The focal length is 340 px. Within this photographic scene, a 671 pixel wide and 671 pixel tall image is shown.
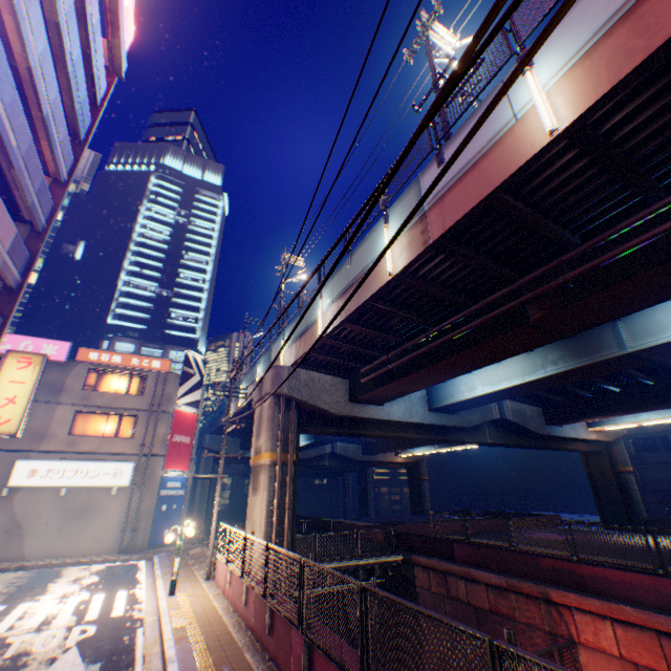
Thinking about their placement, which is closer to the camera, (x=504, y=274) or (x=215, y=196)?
(x=504, y=274)

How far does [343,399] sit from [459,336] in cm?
799

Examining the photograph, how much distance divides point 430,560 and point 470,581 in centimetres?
241

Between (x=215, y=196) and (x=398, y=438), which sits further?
(x=215, y=196)

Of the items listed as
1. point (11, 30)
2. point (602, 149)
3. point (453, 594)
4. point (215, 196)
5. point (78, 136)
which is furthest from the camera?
point (215, 196)

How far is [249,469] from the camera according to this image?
79.2 m

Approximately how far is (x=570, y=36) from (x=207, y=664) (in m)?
14.7

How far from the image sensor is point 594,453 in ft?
99.0

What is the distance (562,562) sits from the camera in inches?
482

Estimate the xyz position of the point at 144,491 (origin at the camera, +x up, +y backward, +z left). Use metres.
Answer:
(-10.24, -22.06, 12.58)

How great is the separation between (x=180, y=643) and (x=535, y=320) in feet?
41.4

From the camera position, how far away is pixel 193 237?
204 ft

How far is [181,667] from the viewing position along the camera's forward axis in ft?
23.9

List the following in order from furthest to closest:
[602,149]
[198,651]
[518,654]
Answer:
[198,651] → [602,149] → [518,654]

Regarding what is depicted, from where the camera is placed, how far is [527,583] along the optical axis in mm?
12812

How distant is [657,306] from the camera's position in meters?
11.4

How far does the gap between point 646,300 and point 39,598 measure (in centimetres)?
2246

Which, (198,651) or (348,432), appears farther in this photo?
(348,432)

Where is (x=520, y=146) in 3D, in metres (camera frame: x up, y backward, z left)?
(3.81, -6.76, -3.73)

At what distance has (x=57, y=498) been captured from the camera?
20266 mm

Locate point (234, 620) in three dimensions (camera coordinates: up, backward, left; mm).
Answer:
(-8325, -9812, 2959)

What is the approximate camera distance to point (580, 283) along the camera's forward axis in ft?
28.1

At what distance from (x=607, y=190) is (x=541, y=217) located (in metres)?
1.29
